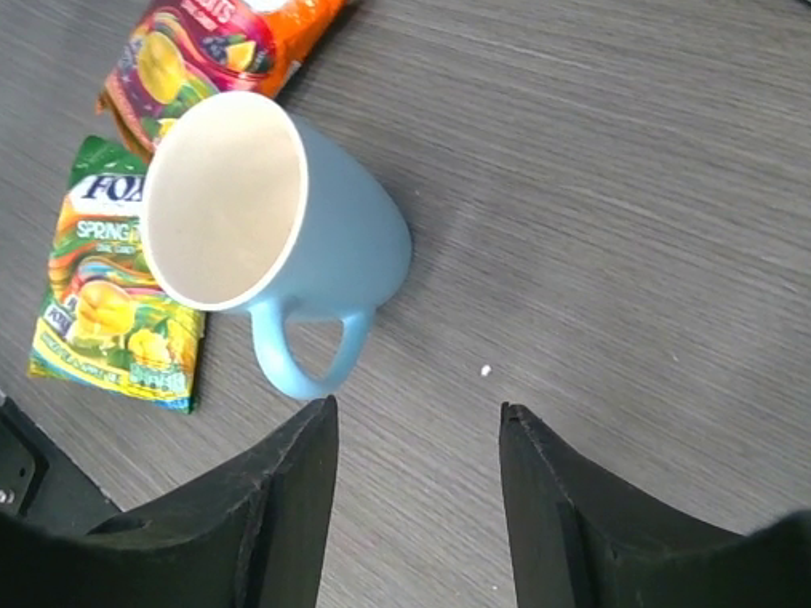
[request] Scanning the photo bottom row first and moving up, which gets encountered later, the blue mug at (266, 223) or the blue handle at (287, 375)?
[reply] the blue mug
[request] Hit the orange-red candy bag at (234, 23) from its left side, as seen in the image: would it move toward the picture's middle?
[reply] yes
